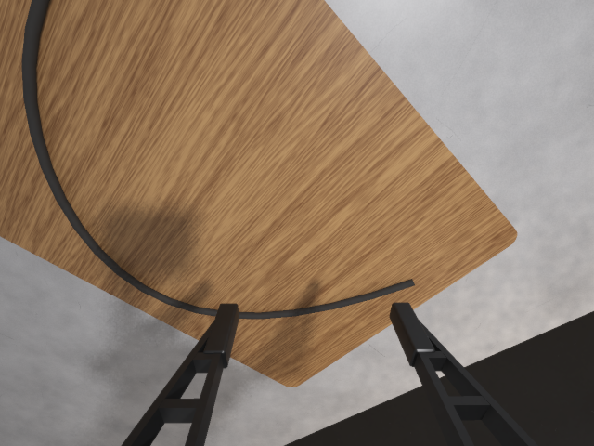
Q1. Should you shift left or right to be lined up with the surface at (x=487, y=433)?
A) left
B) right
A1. B

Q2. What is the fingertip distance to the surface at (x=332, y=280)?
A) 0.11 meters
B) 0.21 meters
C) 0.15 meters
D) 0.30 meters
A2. A

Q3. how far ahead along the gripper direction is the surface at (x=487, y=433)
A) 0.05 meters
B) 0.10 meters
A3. B

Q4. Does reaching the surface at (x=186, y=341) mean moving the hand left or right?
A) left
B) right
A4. A

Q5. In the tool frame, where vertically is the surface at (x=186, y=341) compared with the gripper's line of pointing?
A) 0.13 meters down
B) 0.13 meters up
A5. A

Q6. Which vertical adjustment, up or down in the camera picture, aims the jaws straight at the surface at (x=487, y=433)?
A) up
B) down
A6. B

